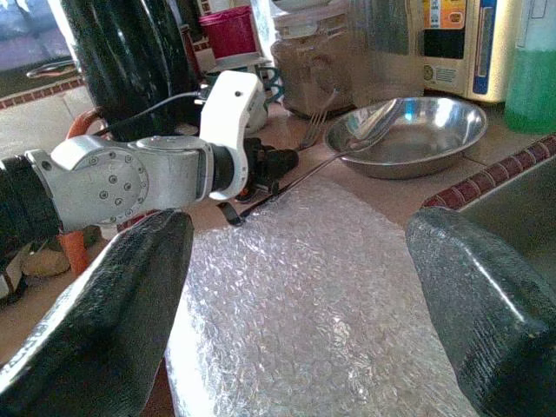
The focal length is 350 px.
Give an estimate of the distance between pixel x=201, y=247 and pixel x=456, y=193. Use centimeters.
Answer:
23.1 centimeters
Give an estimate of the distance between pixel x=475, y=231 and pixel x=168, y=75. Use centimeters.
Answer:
45.0 centimeters
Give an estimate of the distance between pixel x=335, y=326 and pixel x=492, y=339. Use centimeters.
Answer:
14.8 centimeters
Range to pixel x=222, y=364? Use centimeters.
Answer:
20.2 centimeters
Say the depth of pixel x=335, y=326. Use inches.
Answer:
8.0 inches
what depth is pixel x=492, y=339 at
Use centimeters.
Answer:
6.3 centimeters
